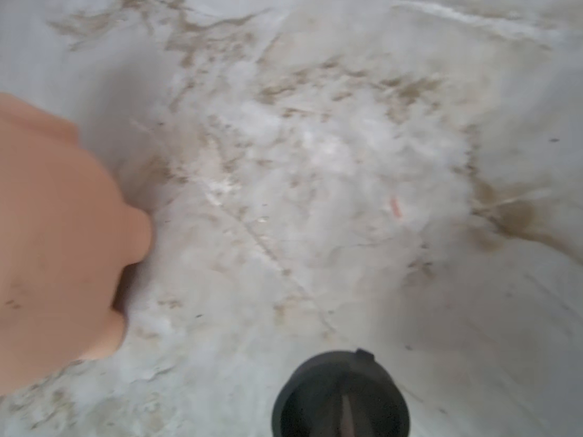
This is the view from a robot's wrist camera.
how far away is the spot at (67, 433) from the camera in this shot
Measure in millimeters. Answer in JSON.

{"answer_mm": 210}

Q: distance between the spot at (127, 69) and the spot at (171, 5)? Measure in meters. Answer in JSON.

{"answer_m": 0.045}

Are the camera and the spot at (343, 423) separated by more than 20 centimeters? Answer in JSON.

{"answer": false}

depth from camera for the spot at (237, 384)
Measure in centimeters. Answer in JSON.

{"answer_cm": 16.1}

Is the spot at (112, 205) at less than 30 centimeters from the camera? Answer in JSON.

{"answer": true}

